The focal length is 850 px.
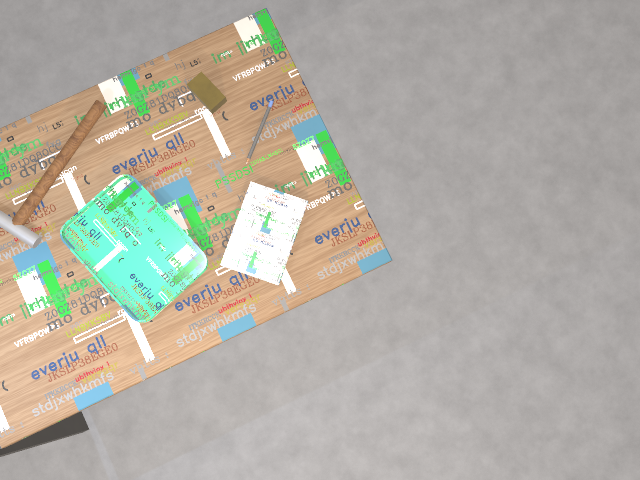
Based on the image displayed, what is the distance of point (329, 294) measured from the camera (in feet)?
7.638

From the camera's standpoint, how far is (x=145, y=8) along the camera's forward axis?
2444mm

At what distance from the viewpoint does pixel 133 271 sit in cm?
165.7

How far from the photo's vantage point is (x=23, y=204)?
1.654 meters

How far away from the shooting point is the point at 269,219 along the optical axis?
1.666m

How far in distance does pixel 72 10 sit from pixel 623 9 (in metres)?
1.597

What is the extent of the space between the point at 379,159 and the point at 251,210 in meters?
0.796

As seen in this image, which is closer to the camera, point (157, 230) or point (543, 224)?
point (157, 230)

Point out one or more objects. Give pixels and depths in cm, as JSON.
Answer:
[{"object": "block", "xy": [206, 92], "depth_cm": 168.5}, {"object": "tray", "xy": [134, 248], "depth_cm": 166.4}]

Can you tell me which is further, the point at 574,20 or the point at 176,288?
the point at 574,20

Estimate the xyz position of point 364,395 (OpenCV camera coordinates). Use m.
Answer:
(0.121, 0.421, 2.289)

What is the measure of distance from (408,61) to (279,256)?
1002 millimetres

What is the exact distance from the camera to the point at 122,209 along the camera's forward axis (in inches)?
65.93

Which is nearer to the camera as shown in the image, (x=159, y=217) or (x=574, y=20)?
(x=159, y=217)

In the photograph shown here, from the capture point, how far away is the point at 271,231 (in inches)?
65.44

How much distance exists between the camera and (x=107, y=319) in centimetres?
164.6

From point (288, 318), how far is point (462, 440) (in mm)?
572

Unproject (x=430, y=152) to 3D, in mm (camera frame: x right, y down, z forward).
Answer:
(312, -247, 2389)
